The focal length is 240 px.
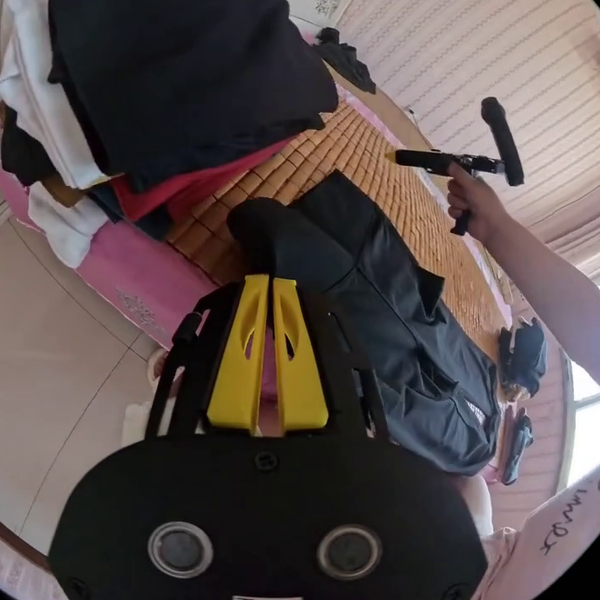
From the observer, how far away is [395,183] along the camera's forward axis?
65.5 cm

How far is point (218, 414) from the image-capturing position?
0.204 feet

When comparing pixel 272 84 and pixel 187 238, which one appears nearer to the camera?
pixel 272 84

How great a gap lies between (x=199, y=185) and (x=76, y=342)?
72.0 cm

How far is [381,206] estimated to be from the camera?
0.538m

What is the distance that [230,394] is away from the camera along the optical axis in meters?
0.068

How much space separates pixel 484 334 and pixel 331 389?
1095 millimetres

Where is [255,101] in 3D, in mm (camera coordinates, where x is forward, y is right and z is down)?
(130, -29, -142)

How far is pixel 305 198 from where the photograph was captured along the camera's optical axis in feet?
1.154

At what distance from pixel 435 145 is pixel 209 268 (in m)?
2.307

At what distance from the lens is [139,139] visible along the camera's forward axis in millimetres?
76

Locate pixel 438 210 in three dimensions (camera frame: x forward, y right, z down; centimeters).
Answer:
(89.1, 61.0, -36.9)

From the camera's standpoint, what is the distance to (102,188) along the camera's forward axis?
147 mm

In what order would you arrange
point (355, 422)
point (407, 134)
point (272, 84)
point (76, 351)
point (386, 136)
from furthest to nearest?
point (407, 134), point (386, 136), point (76, 351), point (272, 84), point (355, 422)

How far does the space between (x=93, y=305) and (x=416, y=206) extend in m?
1.119

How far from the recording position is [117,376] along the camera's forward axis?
0.579 m

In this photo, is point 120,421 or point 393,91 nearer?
point 120,421

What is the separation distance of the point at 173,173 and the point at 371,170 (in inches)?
22.73

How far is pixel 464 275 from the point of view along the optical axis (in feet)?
2.784

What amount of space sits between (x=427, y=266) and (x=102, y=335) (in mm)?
999

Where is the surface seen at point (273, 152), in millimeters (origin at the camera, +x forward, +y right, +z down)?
(289, -33, -205)

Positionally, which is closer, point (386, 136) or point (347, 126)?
point (347, 126)

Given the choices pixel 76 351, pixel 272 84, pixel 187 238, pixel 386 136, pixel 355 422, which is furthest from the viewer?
pixel 386 136
